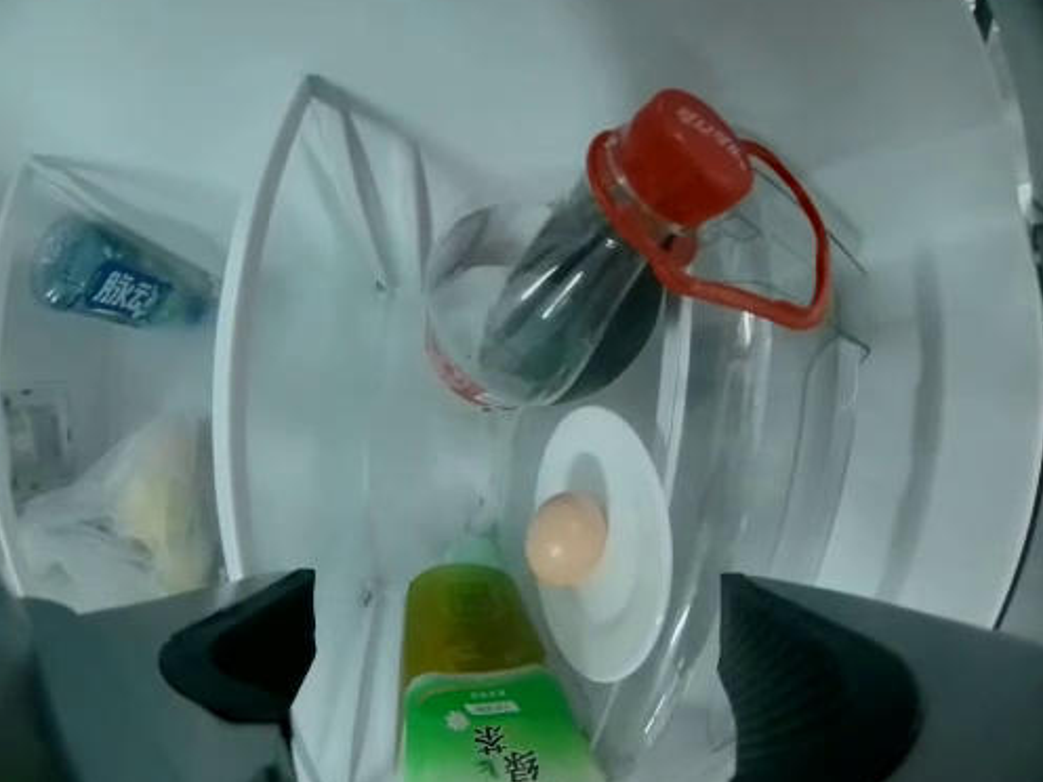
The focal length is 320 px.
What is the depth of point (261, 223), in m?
0.08
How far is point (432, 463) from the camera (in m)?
0.39
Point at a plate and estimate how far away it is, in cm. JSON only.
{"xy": [615, 574], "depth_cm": 15.7}
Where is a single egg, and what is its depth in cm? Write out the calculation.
Pixel: (566, 537)
Edges: (526, 540), (604, 540)
Apparent size = 604 - 526 = 78 px
Real size: about 4.2 cm
Depth = focal length * real size / apparent size = 320 * 4.2 / 78 = 17.2 cm
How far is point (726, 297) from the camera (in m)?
0.07
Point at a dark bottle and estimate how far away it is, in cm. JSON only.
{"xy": [568, 301], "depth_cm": 9.6}
